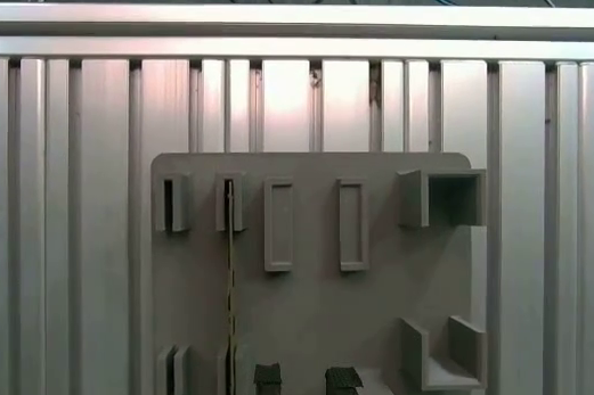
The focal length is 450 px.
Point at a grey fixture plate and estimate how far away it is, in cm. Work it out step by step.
Position in the image: (334, 276)
Endpoints: (154, 315), (468, 314)
Apparent span = √((468 − 154)² + (315 − 314)²) = 314 px
Actual span ≈ 20.4 cm
Distance = focal length × actual span ÷ apparent span = 450 × 20.4 ÷ 314 = 29.2 cm
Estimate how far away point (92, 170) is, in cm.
29.8
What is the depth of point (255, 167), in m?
0.289
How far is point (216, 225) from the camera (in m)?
0.288
